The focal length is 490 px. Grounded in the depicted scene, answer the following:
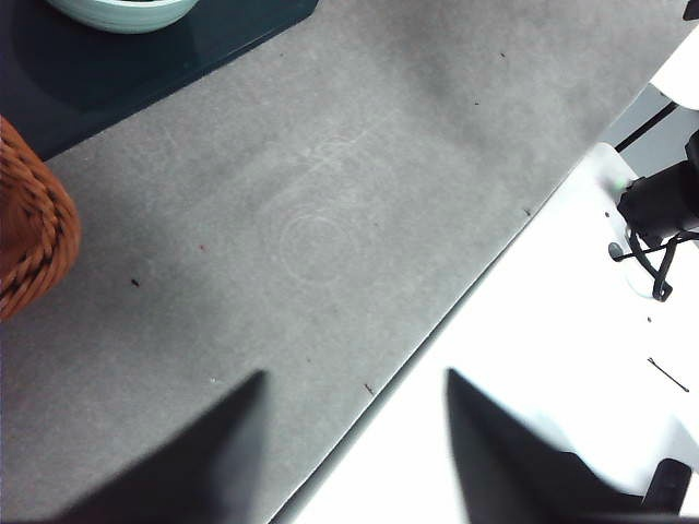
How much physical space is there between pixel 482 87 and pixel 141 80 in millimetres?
294

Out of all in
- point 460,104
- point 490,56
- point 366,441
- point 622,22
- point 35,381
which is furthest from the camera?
point 622,22

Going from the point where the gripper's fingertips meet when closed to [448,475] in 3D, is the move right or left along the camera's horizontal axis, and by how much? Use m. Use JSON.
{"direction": "right", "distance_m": 0.061}

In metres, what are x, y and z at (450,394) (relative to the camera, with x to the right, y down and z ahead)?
(0.020, 0.028, 0.105)

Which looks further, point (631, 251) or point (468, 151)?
point (631, 251)

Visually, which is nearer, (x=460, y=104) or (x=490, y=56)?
(x=460, y=104)

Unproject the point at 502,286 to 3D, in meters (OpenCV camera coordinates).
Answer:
(0.119, 0.020, 0.407)

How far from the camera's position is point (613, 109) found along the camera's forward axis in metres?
0.541

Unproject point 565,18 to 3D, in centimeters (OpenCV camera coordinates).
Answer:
(22.8, -27.0, 54.8)

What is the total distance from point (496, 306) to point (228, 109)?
25.1cm

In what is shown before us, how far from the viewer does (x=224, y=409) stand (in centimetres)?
9.8

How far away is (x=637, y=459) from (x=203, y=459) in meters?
0.447

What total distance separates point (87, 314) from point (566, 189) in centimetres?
41.1

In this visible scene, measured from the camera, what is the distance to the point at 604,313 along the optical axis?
449 mm

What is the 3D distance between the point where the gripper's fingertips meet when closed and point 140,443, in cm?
19.8

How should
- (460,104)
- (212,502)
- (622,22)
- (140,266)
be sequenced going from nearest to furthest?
1. (212,502)
2. (140,266)
3. (460,104)
4. (622,22)

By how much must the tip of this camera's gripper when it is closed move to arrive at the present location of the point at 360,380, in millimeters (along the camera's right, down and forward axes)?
(1, 49, 209)

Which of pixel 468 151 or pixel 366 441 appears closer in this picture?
pixel 366 441

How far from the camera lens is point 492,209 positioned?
0.426 m

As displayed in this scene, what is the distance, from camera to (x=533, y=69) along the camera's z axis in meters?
0.501

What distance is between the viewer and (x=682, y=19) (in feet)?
2.195

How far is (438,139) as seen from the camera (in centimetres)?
42.1

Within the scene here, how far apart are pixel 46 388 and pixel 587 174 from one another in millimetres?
478

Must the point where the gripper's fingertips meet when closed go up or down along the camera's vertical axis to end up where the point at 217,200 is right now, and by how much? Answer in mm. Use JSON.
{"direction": "up", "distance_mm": 70}

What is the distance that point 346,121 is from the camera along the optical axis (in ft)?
1.262

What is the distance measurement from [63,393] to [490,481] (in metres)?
0.248

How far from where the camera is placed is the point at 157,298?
0.954ft
